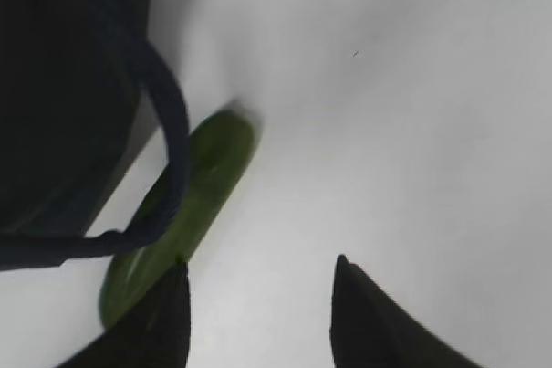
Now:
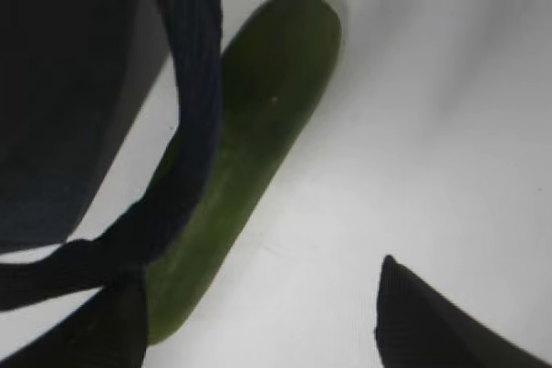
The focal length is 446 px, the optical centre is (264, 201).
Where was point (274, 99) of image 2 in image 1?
[215, 169]
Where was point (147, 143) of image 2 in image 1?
[128, 198]
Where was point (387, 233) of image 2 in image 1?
[288, 258]
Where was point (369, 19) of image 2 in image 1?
[273, 127]
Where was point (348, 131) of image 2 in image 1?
[262, 192]
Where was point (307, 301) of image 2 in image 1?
[236, 309]
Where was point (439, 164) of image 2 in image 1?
[317, 213]
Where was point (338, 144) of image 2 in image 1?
[256, 200]
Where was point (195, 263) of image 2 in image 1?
[161, 274]
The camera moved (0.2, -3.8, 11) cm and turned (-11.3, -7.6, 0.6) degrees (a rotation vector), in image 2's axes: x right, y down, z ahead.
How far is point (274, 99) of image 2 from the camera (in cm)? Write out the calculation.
In image 1: (215, 169)
Lens distortion: small
Corrected for the turn = (215, 169) rotated by (11.3, 7.6, -0.6) degrees = (273, 79)
Shift in y = 79 - 99 = -20 px
Pixels from centre = 79 - 201 = -122 px
Depth = (focal length · move down - pixels from centre · move ahead) / shift = (446 · (-3.8) - (-122) · 11) / (-20) = (-1694.8 - (-1342)) / (-20) = -352.8 / (-20) = 17.6 cm
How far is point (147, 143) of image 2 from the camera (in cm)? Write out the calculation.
In image 1: (128, 198)
Lens distortion: small
Corrected for the turn = (128, 198) rotated by (11.3, 7.6, -0.6) degrees = (188, 111)
Shift in x = 188 - 147 = 41 px
Pixels from centre = 188 - 264 = -76 px
Depth = (focal length · move right - pixels from centre · move ahead) / shift = (446 · 0.2 - (-76) · 11) / 41 = (89.2 - (-836)) / 41 = 925.2 / 41 = 22.6 cm
